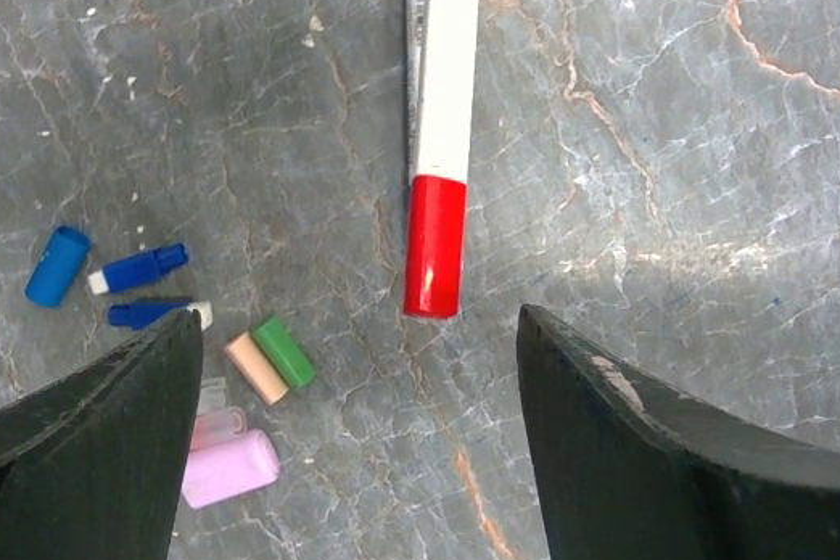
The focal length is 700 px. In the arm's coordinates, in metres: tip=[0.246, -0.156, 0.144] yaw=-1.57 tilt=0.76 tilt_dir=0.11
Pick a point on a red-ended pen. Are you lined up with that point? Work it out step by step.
Red-ended pen: pixel (443, 97)
Spot straight below the gripper: (396, 241)
Gap right in the picture ≈ 0.018 m
Gap up in the picture ≈ 0.049 m
Picture right, in the arm's axes = (cos(yaw), sin(yaw)) = (cos(-1.57), sin(-1.57)) = (0.001, -1.000)
Picture up, in the arm's axes = (-sin(yaw), cos(yaw)) = (1.000, 0.001)
Move = gap right × picture right + gap up × picture up = 0.018 × (0.001, -1.000) + 0.049 × (1.000, 0.001) = (0.049, -0.018) m
Goal = tip + move = (0.246, -0.156) + (0.049, -0.018) = (0.295, -0.174) m
Distance to move = √(0.049² + (-0.018)²) = 0.052 m
Lined up (within 0.02 m)? 0.052 ≥ 0.02, so no
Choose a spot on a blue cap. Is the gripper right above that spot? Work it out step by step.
Blue cap: pixel (68, 243)
Spot straight below the gripper: (396, 241)
Gap right in the picture ≈ -0.132 m
Gap up in the picture ≈ 0.001 m
Picture right, in the arm's axes = (cos(yaw), sin(yaw)) = (cos(-1.57), sin(-1.57)) = (0.001, -1.000)
Picture up, in the arm's axes = (-sin(yaw), cos(yaw)) = (1.000, 0.001)
Move = gap right × picture right + gap up × picture up = -0.132 × (0.001, -1.000) + 0.001 × (1.000, 0.001) = (0.001, 0.132) m
Goal = tip + move = (0.246, -0.156) + (0.001, 0.132) = (0.247, -0.024) m
Distance to move = √(0.001² + 0.132²) = 0.132 m
Lined up (within 0.02 m)? 0.132 ≥ 0.02, so no
